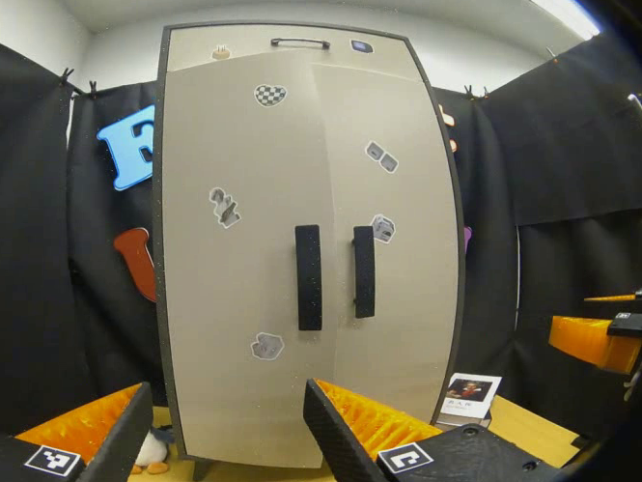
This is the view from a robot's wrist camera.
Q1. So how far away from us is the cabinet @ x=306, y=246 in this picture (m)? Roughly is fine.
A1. 0.40

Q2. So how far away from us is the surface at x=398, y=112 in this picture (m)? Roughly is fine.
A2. 0.50

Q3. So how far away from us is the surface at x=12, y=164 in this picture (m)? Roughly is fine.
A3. 0.53

